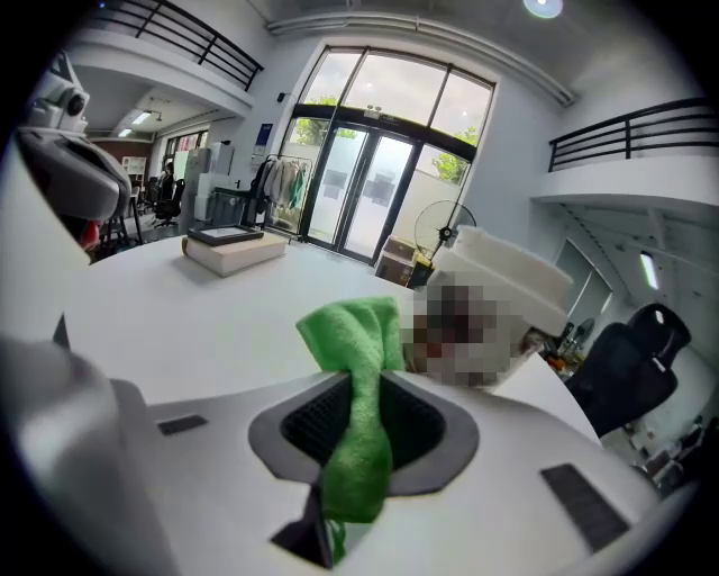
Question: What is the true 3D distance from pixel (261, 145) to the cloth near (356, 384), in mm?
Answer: That's roughly 4113 millimetres.

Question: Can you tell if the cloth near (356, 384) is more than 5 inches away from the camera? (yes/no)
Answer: no

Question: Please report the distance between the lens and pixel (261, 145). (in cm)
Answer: Close to 238.1 centimetres.

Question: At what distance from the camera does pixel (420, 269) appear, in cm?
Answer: The depth is 257.2 centimetres.

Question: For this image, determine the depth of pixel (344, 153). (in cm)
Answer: It's 257.4 centimetres away.

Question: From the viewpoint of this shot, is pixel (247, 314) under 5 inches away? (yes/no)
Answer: no

